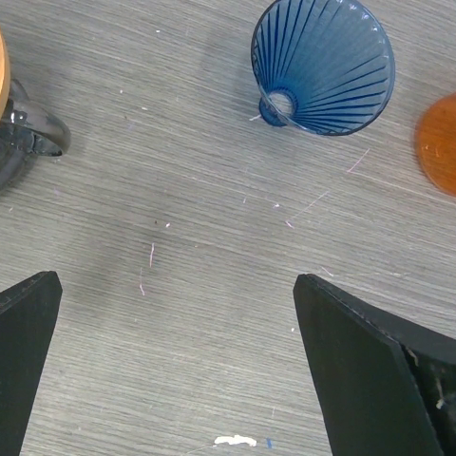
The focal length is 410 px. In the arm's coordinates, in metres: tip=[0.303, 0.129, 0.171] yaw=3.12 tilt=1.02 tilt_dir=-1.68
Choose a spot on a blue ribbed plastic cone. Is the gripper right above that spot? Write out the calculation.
Blue ribbed plastic cone: pixel (322, 56)
Where the gripper would land: (148, 287)
Error right in the picture ≈ 0.118 m
Error up in the picture ≈ 0.159 m
Picture right, in the arm's axes = (cos(yaw), sin(yaw)) = (cos(3.12), sin(3.12)) = (-1.000, 0.022)
Picture up, in the arm's axes = (-sin(yaw), cos(yaw)) = (-0.022, -1.000)
Move = error right × picture right + error up × picture up = 0.118 × (-1.000, 0.022) + 0.159 × (-0.022, -1.000) = (-0.121, -0.156) m
Target = tip + move = (0.303, 0.129) + (-0.121, -0.156) = (0.182, -0.027) m
Length of the move = √((-0.121)² + (-0.156)²) = 0.197 m
Lined up (within 0.02 m)? 0.197 ≥ 0.02, so no
